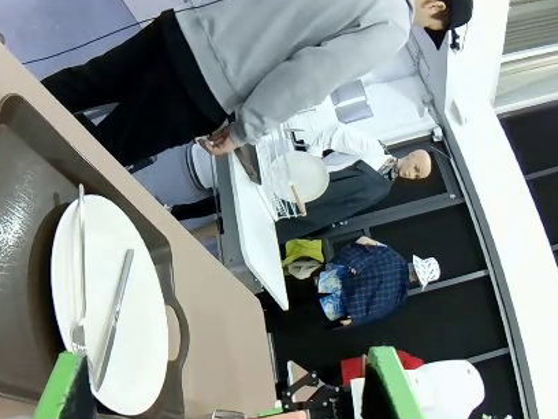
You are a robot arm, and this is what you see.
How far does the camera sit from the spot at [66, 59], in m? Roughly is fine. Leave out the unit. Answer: 2.1
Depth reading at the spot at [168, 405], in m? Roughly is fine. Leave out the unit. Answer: 0.6
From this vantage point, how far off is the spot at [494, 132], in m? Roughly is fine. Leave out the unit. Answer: 4.1
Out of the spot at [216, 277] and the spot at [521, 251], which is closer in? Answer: spot at [216, 277]
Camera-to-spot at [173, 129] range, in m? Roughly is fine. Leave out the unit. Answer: 1.2
